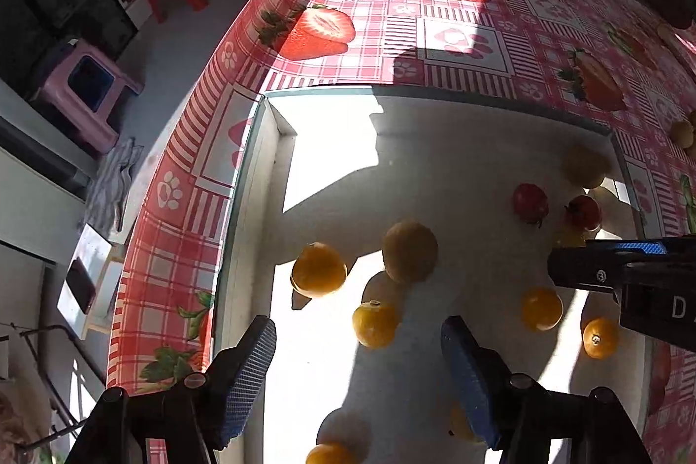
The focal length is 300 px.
**Question:** If the red cherry tomato located at x=531, y=206 started tipping sideways toward the dull tan fruit located at x=408, y=244, which side of the red cherry tomato located at x=531, y=206, left or right as the camera sees it, would need a brace?
**Answer:** left

**Question:** To push the dull tan fruit located at x=408, y=244 toward the red cherry tomato located at x=531, y=206, which side of the dull tan fruit located at x=408, y=244 does my hand go on, right or left, from the camera's view?
**Answer:** left

